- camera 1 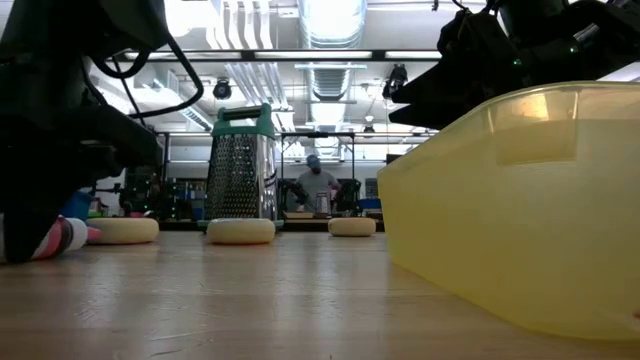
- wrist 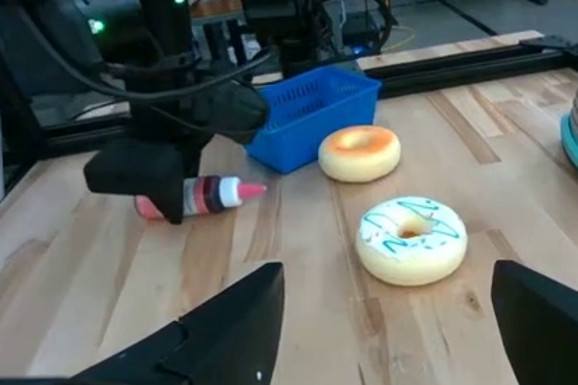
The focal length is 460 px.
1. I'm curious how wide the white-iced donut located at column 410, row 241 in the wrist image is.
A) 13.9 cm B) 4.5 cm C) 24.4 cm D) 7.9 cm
D
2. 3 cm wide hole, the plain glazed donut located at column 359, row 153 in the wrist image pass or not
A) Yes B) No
B
